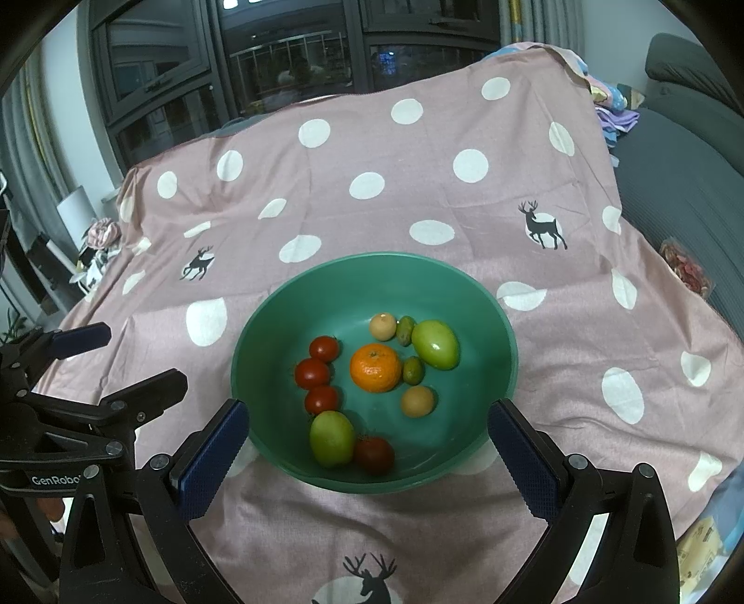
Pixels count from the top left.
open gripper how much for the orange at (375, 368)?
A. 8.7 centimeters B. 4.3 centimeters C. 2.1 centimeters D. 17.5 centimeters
B
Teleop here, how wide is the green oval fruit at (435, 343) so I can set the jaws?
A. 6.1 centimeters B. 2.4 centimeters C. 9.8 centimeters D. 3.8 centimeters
D
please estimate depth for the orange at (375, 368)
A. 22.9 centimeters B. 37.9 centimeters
A
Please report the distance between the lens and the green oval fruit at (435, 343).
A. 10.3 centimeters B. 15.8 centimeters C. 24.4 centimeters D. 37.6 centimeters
C
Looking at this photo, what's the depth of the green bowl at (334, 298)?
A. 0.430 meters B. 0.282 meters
B
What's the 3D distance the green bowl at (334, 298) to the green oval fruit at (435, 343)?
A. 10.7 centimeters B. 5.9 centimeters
A
